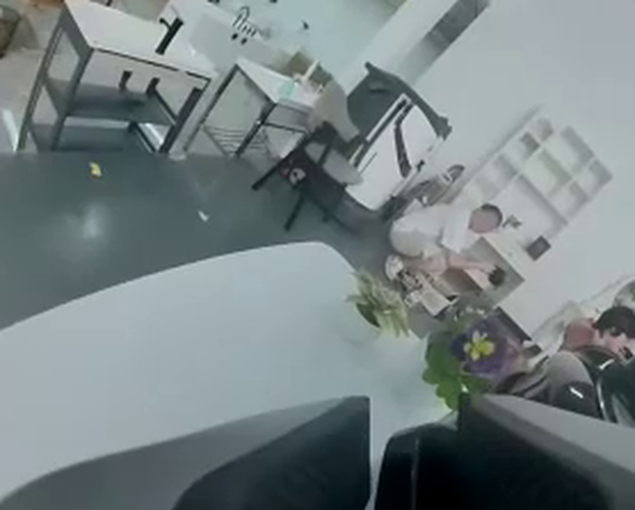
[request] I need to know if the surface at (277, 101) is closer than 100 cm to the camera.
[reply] Nope
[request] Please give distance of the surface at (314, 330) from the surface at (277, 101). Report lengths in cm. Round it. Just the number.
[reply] 200
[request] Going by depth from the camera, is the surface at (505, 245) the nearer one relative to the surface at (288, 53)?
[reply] Yep
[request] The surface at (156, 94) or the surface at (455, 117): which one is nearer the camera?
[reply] surface at (156, 94)
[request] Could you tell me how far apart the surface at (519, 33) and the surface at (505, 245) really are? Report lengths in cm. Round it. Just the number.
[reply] 221
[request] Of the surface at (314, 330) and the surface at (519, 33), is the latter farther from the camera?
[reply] Yep
